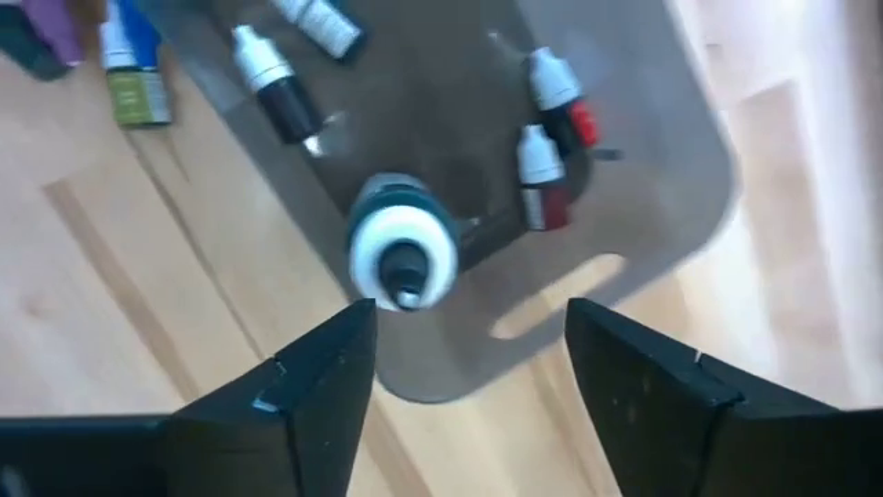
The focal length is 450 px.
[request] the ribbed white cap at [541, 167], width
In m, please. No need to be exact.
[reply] 0.02 m.
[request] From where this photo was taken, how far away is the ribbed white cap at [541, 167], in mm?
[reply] 203 mm.
